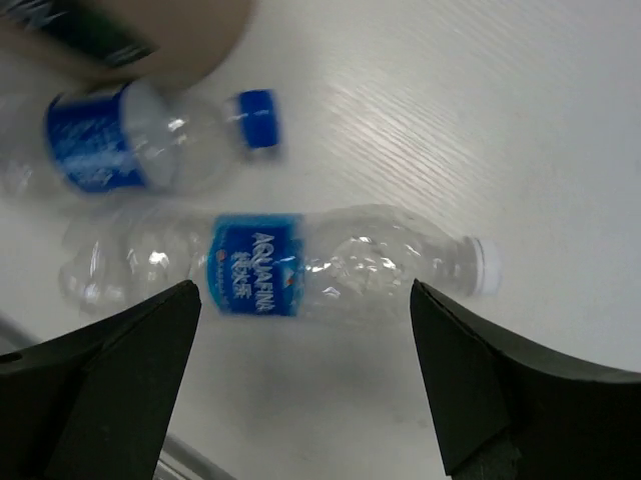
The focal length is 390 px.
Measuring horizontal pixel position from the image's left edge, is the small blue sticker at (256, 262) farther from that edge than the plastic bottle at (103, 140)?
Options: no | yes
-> yes
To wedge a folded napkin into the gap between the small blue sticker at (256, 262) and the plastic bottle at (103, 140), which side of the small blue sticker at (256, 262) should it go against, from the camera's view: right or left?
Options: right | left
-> left
